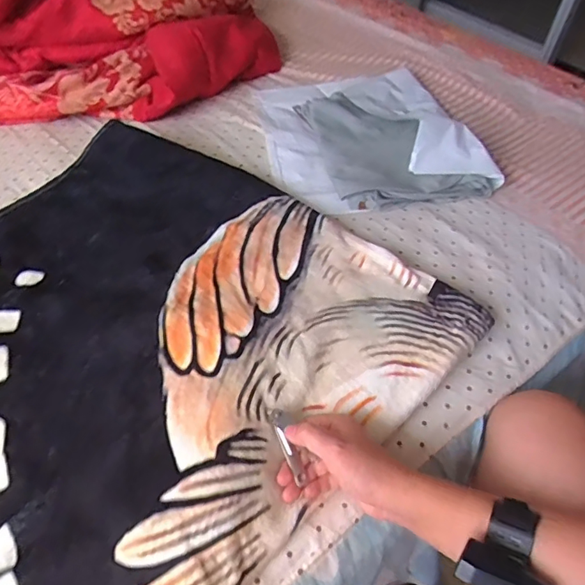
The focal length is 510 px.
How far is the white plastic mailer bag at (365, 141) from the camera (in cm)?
86.2
